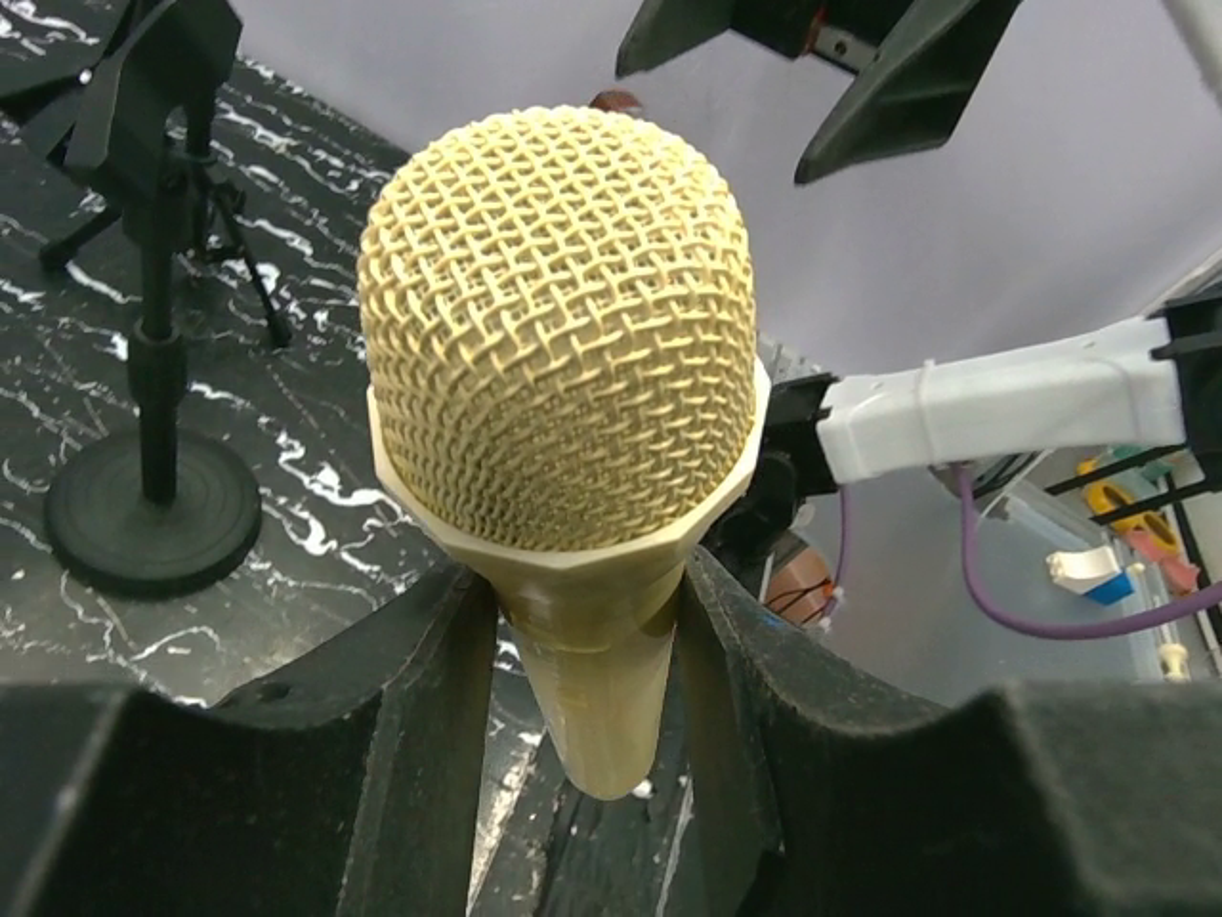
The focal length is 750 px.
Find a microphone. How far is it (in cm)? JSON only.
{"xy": [558, 291], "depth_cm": 7.3}
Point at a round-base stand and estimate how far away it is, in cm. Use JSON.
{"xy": [128, 545], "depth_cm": 40.0}
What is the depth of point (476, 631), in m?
0.109
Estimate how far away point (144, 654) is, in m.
0.387
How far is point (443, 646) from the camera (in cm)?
9.0
